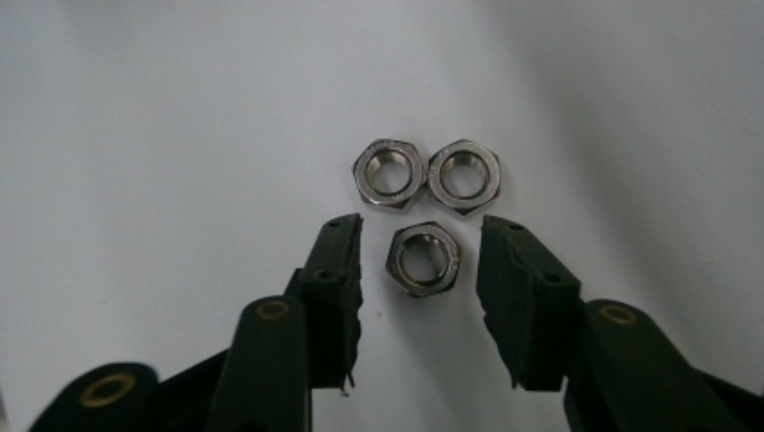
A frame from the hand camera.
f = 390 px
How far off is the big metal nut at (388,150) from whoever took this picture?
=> 0.122 metres
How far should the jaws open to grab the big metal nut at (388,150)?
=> 0.022 metres
